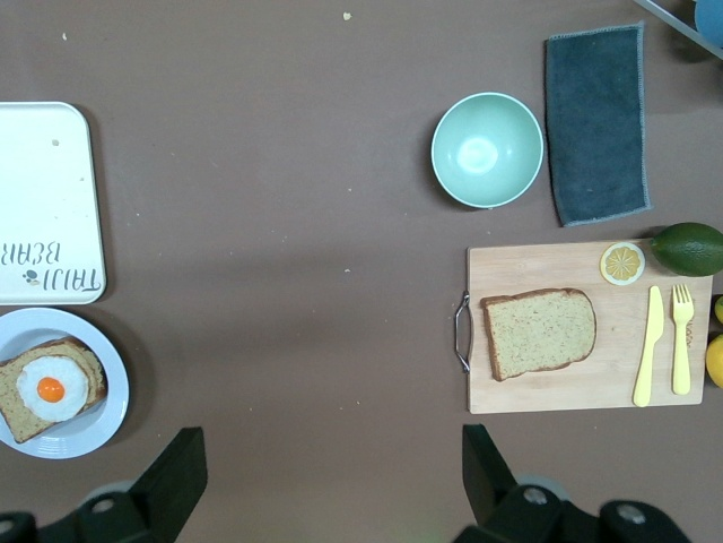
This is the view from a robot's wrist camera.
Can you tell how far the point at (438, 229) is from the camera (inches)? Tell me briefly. The camera is 23 inches from the point at (438, 229).
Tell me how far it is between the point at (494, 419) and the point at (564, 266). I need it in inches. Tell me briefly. Around 9 inches.
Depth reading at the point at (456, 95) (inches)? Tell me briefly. Maybe 22 inches.
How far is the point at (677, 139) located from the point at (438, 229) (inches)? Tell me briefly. I'd say 13 inches.
